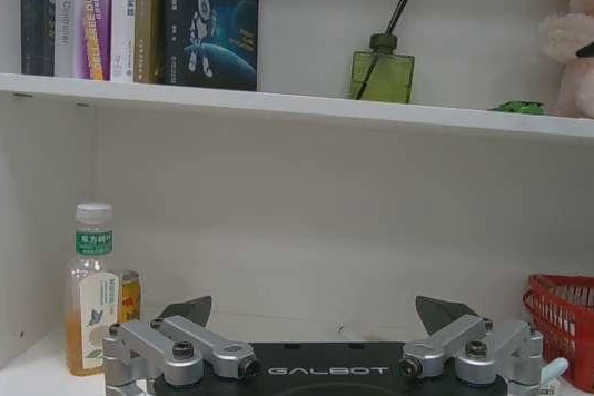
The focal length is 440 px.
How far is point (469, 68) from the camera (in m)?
0.672
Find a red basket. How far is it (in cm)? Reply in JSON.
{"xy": [573, 308], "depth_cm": 55.1}
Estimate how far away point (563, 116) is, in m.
0.583
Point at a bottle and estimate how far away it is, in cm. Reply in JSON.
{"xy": [93, 286], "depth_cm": 50.6}
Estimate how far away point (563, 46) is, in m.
0.560
